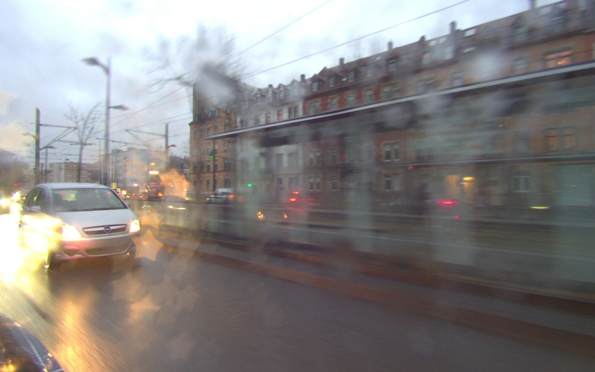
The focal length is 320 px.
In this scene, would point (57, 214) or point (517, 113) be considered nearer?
point (517, 113)

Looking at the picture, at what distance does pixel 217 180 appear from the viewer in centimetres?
6075

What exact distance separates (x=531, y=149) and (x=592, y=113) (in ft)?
2.09

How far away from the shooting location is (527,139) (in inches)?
153

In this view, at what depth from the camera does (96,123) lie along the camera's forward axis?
17798mm

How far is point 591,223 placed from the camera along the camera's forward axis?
141 inches

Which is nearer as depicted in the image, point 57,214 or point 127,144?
point 57,214

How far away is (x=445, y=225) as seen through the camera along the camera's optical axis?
42.5 feet

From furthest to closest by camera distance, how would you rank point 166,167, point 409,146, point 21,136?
point 409,146 > point 166,167 > point 21,136

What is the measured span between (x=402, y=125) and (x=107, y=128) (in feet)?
38.8

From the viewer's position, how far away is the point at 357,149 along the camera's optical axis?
41908mm

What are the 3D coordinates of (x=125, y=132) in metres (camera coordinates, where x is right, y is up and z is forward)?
(-16.48, 5.00, 30.40)

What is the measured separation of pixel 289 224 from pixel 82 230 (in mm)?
4266

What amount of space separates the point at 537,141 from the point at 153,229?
30.2 feet

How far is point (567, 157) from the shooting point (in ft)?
12.5

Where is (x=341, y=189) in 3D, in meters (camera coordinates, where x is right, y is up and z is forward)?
(5.79, -0.41, 43.40)

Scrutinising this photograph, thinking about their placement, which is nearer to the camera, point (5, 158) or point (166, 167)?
point (166, 167)

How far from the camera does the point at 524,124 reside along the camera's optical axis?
3.90 m

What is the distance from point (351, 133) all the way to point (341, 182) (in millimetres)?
36401

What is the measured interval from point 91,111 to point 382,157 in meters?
31.0

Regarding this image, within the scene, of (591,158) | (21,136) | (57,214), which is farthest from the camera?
(21,136)

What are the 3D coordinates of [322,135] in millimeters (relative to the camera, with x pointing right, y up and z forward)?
(589, 1151, 7617)

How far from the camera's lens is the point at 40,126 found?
1075 inches
